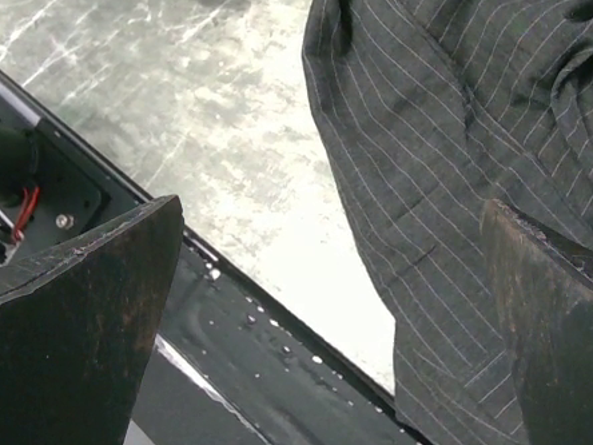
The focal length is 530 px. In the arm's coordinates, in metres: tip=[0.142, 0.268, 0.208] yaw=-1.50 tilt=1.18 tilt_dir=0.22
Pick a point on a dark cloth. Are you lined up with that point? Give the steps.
Dark cloth: pixel (550, 56)
Going straight down, the gripper lands at: (436, 254)
Offset right in the image ~ 0.069 m
Offset up in the image ~ 0.101 m
Image right, in the arm's axes = (cos(yaw), sin(yaw)) = (cos(-1.50), sin(-1.50)) = (0.071, -0.997)
Image up, in the arm's axes = (-sin(yaw), cos(yaw)) = (0.997, 0.071)
Move = offset right * image right + offset up * image up = 0.069 * (0.071, -0.997) + 0.101 * (0.997, 0.071) = (0.106, -0.062) m
Target = tip + move = (0.142, 0.268) + (0.106, -0.062) = (0.248, 0.206) m
Length of the move = sqrt(0.106**2 + (-0.062)**2) = 0.123 m
Lined up (within 0.02 m)? 0.123 >= 0.02, so no
